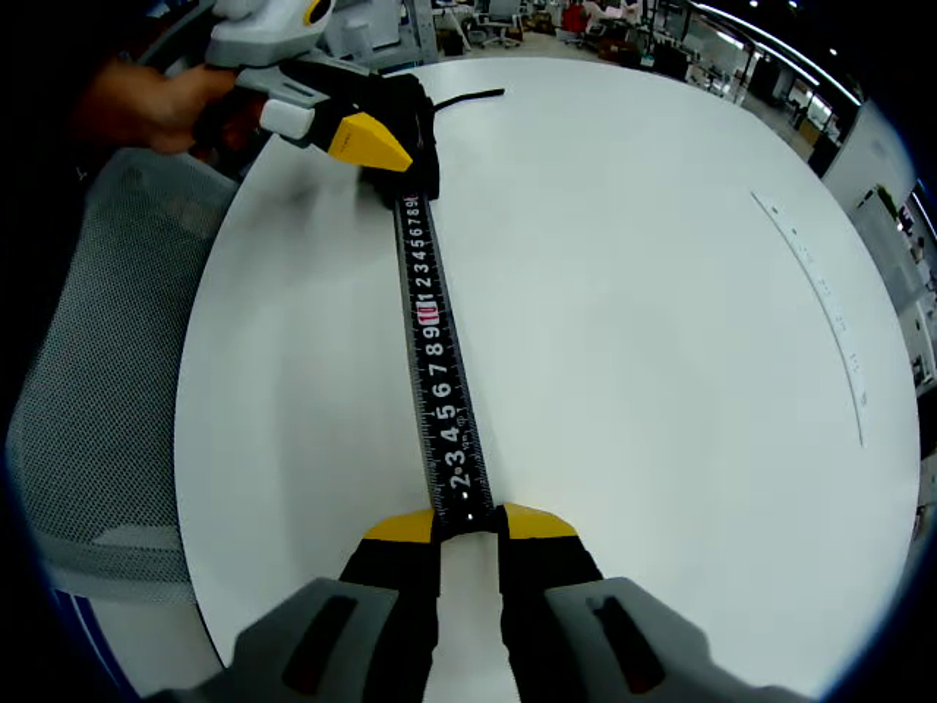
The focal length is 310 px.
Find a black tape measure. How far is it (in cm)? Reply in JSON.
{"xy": [457, 479], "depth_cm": 11.2}
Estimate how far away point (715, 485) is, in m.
0.116
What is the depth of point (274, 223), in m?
0.207
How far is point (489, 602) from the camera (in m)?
0.108
